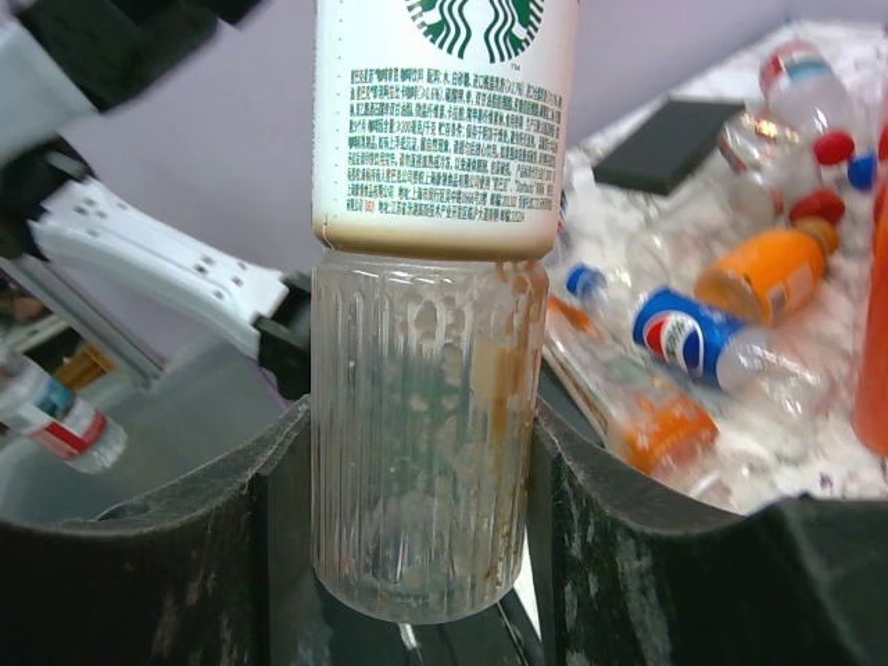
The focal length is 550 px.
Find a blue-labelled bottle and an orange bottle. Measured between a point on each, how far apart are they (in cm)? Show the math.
Blue-labelled bottle: pixel (744, 360), depth ≈ 36.5 cm
Orange bottle: pixel (772, 274), depth ≈ 39.9 cm
Gap in the image plane ≈ 7.4 cm
Depth gap = 39.9 − 36.5 = 3.4 cm
Distance = √(gap in the image plane² + depth gap²) = √(7.4² + 3.4²) = 8.1 cm
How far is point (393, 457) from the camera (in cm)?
10.3
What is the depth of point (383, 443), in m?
0.10
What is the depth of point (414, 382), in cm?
10.0
